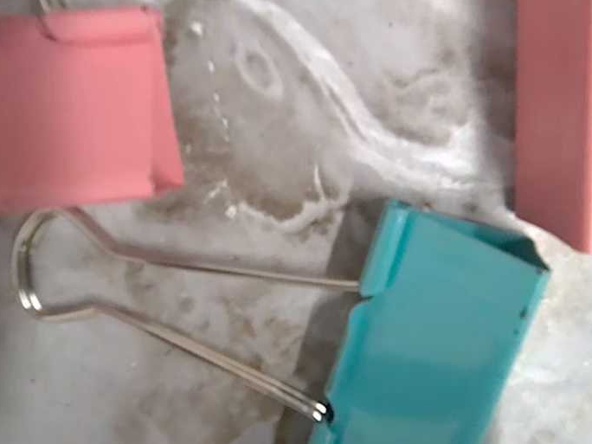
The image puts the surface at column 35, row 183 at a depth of 8 centimeters.
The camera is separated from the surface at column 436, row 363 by 9 centimeters.
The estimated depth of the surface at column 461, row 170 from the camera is 9 centimeters.
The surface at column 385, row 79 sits 9 centimeters from the camera.
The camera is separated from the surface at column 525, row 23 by 8 centimeters.
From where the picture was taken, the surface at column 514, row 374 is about 11 centimeters away.
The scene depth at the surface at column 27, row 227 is 10 centimeters.
